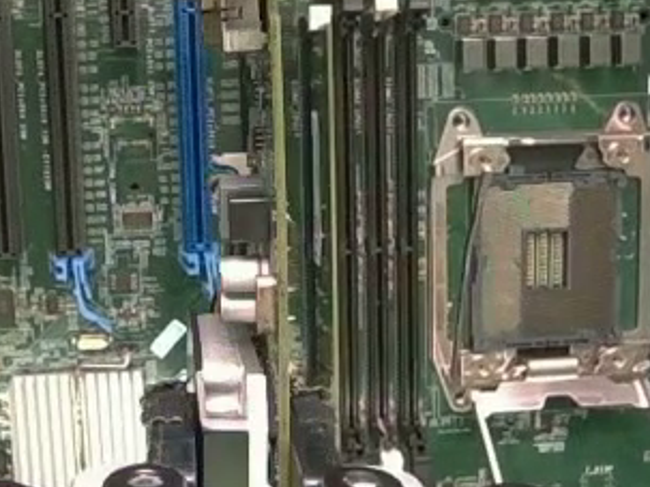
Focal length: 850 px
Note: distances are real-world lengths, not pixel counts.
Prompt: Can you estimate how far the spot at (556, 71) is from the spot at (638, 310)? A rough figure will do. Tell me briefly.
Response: Roughly 0.09 metres.

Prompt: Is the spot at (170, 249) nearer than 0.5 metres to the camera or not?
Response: yes

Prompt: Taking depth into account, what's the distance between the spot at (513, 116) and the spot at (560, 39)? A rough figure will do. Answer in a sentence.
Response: It comes to 0.03 metres.

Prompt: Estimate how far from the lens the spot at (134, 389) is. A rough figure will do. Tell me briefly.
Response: Estimated at 0.27 metres.

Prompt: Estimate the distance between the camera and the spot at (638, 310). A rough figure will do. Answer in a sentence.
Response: The camera is 0.31 metres from the spot at (638, 310).

